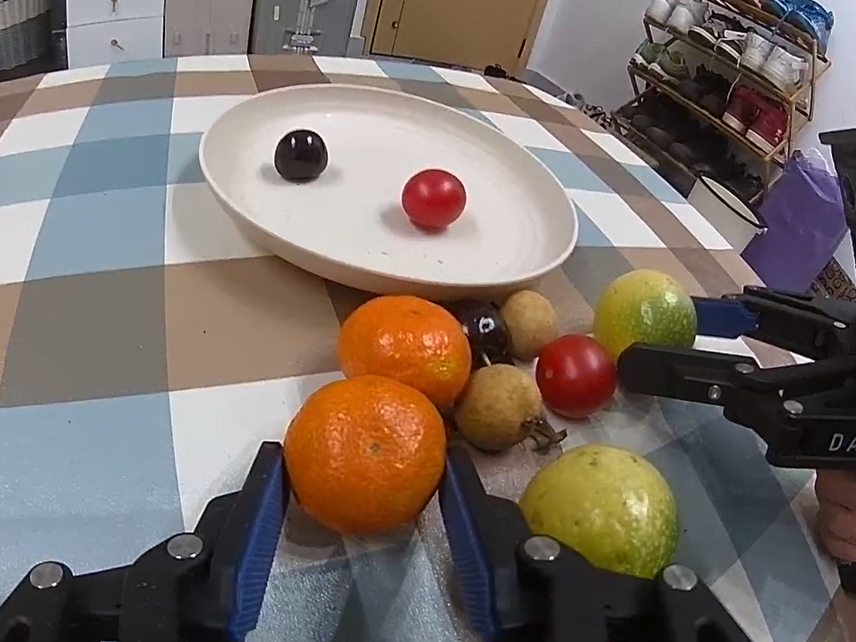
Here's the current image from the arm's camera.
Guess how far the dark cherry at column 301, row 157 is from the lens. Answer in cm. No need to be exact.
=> 27 cm
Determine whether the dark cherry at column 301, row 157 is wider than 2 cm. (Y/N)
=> Y
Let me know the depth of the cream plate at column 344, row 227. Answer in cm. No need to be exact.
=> 27 cm
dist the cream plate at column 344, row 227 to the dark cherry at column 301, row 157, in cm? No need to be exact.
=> 5 cm
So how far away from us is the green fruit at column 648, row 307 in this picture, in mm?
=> 194 mm
